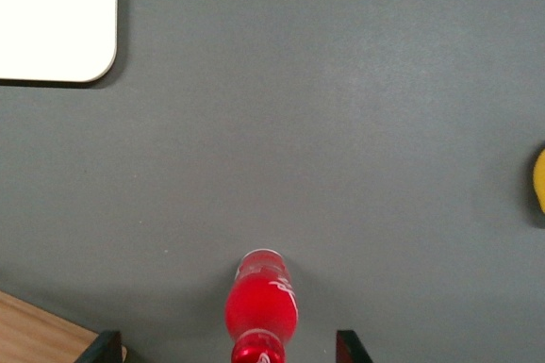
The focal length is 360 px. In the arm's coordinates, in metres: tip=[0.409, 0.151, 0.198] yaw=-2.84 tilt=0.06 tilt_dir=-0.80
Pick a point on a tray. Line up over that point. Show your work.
Tray: at (26, 33)
Spot straight below the gripper: (244, 249)
Offset right in the picture: about -0.202 m
Offset up in the picture: about 0.215 m
Picture right, in the arm's axes = (cos(yaw), sin(yaw)) = (cos(-2.84), sin(-2.84)) = (-0.955, -0.297)
Picture up, in the arm's axes = (-sin(yaw), cos(yaw)) = (0.297, -0.955)
Move = offset right * picture right + offset up * picture up = -0.202 * (-0.955, -0.297) + 0.215 * (0.297, -0.955) = (0.257, -0.145) m
New position = tip + move = (0.409, 0.151) + (0.257, -0.145) = (0.666, 0.006) m
Distance to move = sqrt(0.257^2 + (-0.145)^2) = 0.295 m
Already lined up (within 0.02 m)? 0.295 >= 0.02, so no
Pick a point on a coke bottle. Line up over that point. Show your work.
Coke bottle: at (262, 311)
Spot straight below the gripper: (244, 249)
Offset right in the picture: about 0.016 m
Offset up in the picture: about -0.015 m
Picture right, in the arm's axes = (cos(yaw), sin(yaw)) = (cos(-2.84), sin(-2.84)) = (-0.955, -0.297)
Picture up, in the arm's axes = (-sin(yaw), cos(yaw)) = (0.297, -0.955)
Move = offset right * picture right + offset up * picture up = 0.016 * (-0.955, -0.297) + (-0.015) * (0.297, -0.955) = (-0.020, 0.010) m
New position = tip + move = (0.409, 0.151) + (-0.020, 0.010) = (0.389, 0.161) m
Distance to move = sqrt((-0.020)^2 + 0.010^2) = 0.022 m
Already lined up (within 0.02 m)? 0.022 >= 0.02, so no
